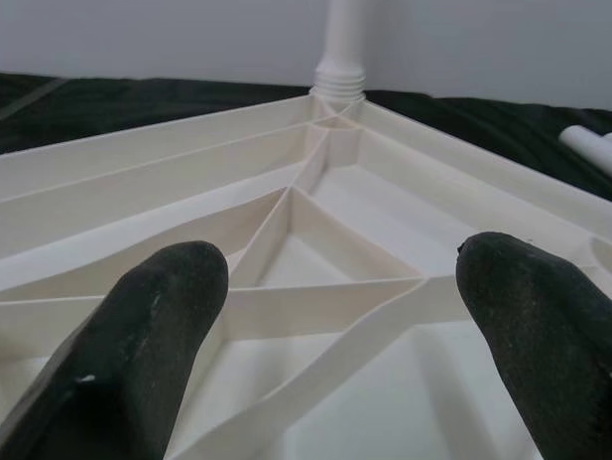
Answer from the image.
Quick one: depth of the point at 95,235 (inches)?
9 inches

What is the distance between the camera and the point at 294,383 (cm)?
15 centimeters

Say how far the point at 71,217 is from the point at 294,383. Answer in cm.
16 centimeters

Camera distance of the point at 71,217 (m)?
0.22 meters

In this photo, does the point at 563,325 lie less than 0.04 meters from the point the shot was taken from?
no

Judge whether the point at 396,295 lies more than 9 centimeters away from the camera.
yes

